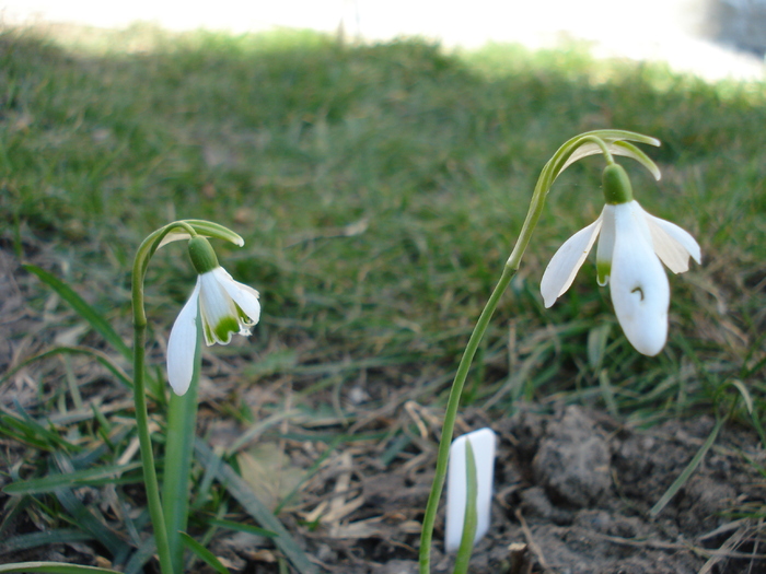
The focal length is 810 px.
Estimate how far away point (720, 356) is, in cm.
22.9
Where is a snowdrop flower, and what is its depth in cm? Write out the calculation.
Position in the image: (627, 262)
Endpoints: (605, 168), (653, 354)
Size in the image = √((653 - 605)² + (354 - 168)²) = 192 px
Physical size ≈ 3.0 cm
Distance = focal length × physical size / size in the image = 810 × 3.0 / 192 = 12.7 cm
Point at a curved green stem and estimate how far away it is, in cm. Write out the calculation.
Position in the image: (508, 274)
Endpoints: (422, 573), (596, 130)
Size in the image = √((596 - 422)² + (573 - 130)²) = 476 px
Physical size ≈ 8.1 cm
Distance = focal length × physical size / size in the image = 810 × 8.1 / 476 = 13.8 cm
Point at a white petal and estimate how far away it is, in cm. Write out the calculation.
Position in the image: (638, 283)
Endpoints: (625, 203), (650, 355)
Size in the image = √((650 - 625)² + (355 - 203)²) = 154 px
Physical size ≈ 2.3 cm
Distance = focal length × physical size / size in the image = 810 × 2.3 / 154 = 12.1 cm
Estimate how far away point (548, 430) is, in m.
0.203
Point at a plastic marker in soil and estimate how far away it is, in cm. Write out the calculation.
Position in the image: (461, 485)
Endpoints: (455, 550), (479, 429)
Size in the image = √((479 - 455)² + (550 - 429)²) = 123 px
Physical size ≈ 2.7 cm
Distance = focal length × physical size / size in the image = 810 × 2.7 / 123 = 17.8 cm
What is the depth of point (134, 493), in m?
0.191
